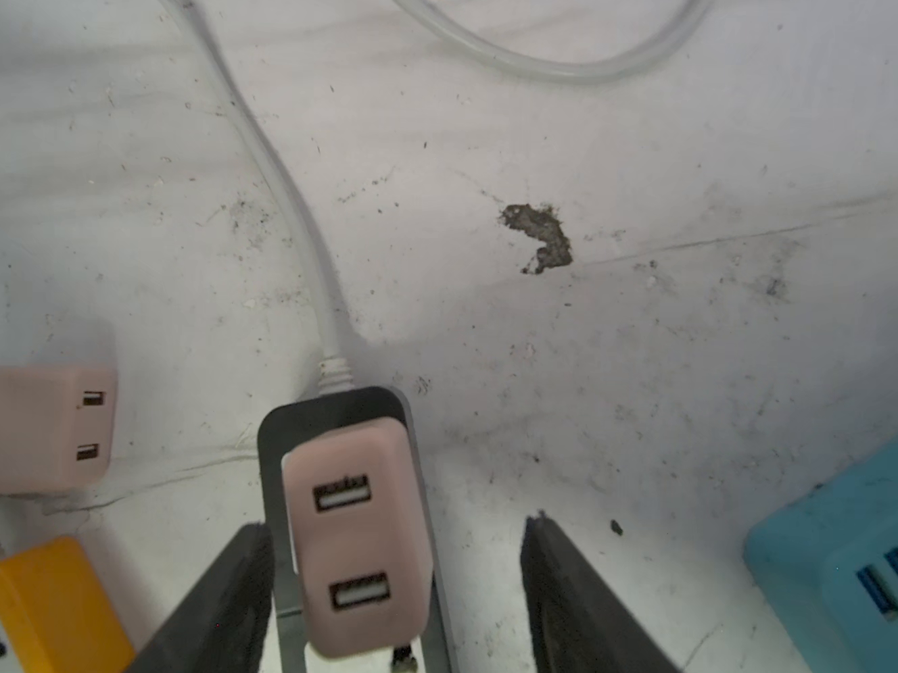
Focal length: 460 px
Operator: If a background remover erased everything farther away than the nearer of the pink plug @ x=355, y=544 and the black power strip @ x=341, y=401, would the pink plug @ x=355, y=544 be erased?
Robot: no
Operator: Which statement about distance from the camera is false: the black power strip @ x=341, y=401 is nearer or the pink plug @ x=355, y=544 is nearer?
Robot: the black power strip is nearer
